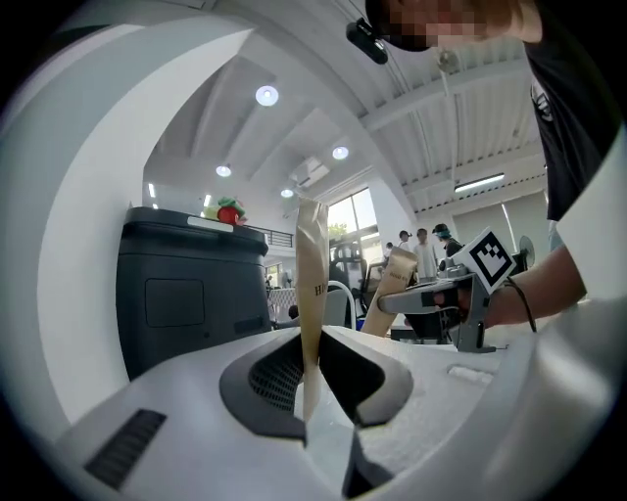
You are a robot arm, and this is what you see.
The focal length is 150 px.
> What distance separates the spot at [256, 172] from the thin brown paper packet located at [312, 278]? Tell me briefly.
approx 656.2 cm
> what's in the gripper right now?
It's holding a thin brown paper packet upright between its black fingers.
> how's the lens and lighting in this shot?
Bright indoor light, strong fisheye distortion, dark corners.
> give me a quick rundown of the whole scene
It's a fisheye view inside a bright, white room with a high ceiling and round ceiling lights. A gripper is in the foreground, with a large dark bin-like box on the left and a person in a dark top with a second gripper device on the right. A few more people are standing in the background.
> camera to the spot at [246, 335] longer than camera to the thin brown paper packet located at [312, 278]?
Yes
